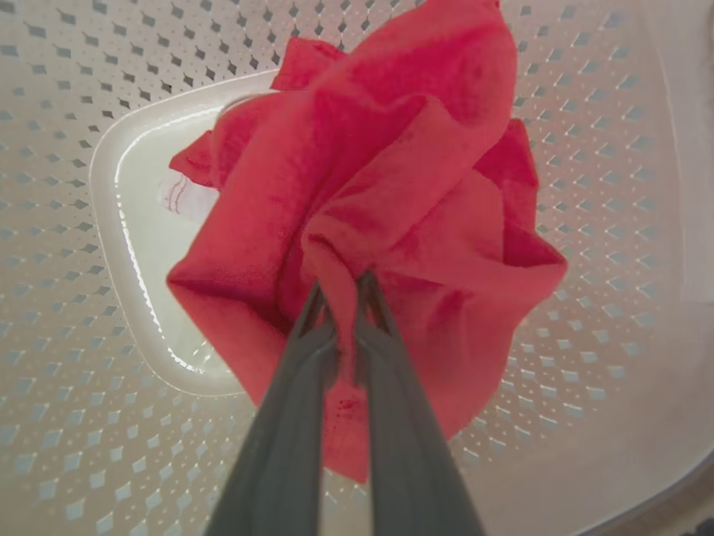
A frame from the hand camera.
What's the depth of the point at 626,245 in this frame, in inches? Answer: 7.3
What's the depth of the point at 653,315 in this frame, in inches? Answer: 6.7
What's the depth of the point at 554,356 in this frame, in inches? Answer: 8.0
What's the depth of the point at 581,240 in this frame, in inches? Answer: 8.4
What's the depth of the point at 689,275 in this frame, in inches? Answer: 6.1
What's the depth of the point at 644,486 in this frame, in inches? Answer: 5.1
